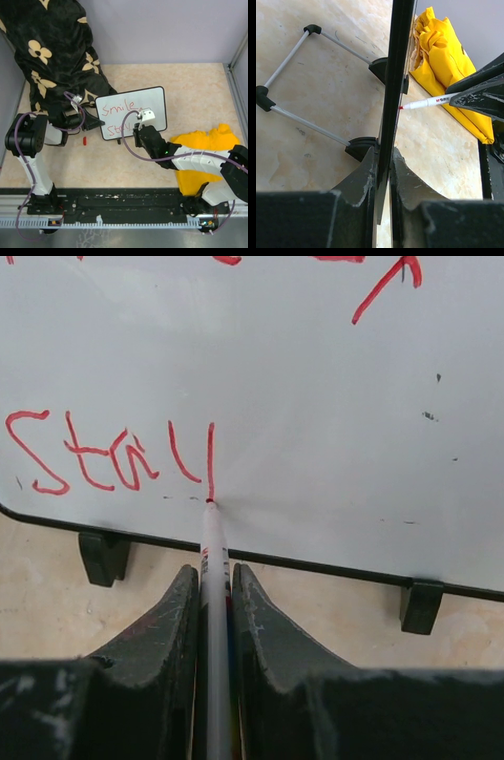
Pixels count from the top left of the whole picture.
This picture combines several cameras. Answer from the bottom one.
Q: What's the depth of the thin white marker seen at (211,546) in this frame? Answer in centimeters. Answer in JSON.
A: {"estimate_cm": 16.1}
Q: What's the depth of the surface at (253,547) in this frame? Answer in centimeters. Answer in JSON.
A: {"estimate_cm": 21.2}
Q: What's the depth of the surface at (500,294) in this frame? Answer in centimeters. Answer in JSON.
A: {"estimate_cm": 13.1}
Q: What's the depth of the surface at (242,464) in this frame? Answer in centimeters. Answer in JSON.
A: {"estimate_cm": 18.6}
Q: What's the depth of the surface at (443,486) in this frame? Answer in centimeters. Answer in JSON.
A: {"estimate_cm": 17.1}
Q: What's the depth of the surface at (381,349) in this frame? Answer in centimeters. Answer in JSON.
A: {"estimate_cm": 14.8}
